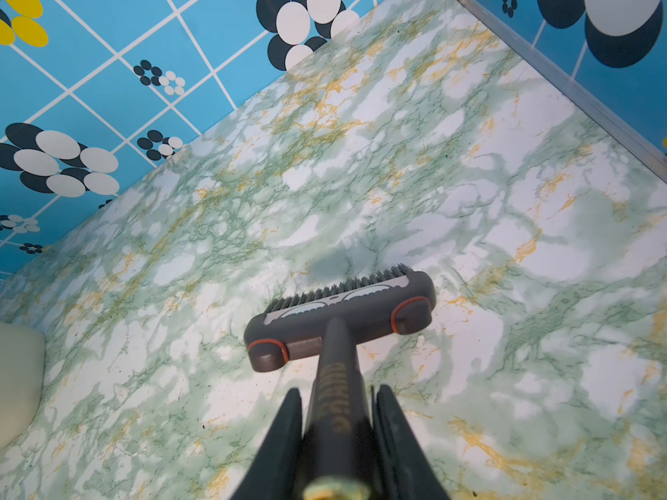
[INFO] larger camera distance the brush at x=345, y=311 or the spot at x=591, y=357: The spot at x=591, y=357.
[INFO] depth reading for the spot at x=597, y=304: 22.9 cm.
[INFO] more distant of the spot at x=399, y=114 / the spot at x=105, y=287: The spot at x=105, y=287.
[INFO] depth to the spot at x=564, y=315: 23.5 cm.
[INFO] depth order the spot at x=239, y=393 vs the spot at x=228, y=31 - farther: The spot at x=228, y=31.
